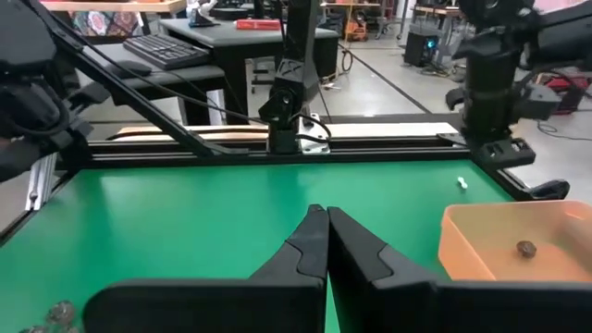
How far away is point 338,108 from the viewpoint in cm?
307.0

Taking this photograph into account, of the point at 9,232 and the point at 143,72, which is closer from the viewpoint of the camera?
the point at 9,232

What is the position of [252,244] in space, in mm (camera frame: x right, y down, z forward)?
(-59, 98, 378)

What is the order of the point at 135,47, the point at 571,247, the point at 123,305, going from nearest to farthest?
the point at 123,305 < the point at 571,247 < the point at 135,47

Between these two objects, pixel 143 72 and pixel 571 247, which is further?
pixel 143 72

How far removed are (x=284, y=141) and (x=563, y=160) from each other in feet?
9.170

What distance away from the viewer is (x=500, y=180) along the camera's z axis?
0.504 meters

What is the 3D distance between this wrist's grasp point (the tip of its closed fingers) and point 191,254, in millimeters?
302

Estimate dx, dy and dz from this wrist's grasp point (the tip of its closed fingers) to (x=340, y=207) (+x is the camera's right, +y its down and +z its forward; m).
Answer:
(0.053, 0.041, 0.335)

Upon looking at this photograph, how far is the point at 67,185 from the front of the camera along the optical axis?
47.0 centimetres

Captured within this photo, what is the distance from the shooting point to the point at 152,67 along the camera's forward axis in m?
0.823

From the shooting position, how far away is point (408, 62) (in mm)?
4682

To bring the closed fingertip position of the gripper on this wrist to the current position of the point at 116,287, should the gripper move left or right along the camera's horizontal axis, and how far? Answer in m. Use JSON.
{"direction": "left", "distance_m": 0.031}

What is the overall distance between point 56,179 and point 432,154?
65.6 centimetres

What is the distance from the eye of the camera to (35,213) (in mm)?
413

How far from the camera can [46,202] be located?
0.434m

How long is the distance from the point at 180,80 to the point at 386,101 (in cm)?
287.1

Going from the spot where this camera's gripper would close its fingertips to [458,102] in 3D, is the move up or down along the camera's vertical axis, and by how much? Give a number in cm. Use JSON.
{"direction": "up", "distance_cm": 11.4}

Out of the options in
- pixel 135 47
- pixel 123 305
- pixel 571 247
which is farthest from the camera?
pixel 135 47

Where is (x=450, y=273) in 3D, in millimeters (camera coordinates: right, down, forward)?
(173, 120, 335)

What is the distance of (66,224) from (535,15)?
0.643 metres

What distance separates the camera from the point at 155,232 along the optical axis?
39.0 cm

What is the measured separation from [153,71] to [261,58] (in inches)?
11.97

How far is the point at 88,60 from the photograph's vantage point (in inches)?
17.63

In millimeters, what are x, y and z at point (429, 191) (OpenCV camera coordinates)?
(213, 40, 482)

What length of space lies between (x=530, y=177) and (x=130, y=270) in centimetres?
258.1

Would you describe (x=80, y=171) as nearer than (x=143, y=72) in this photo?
Yes
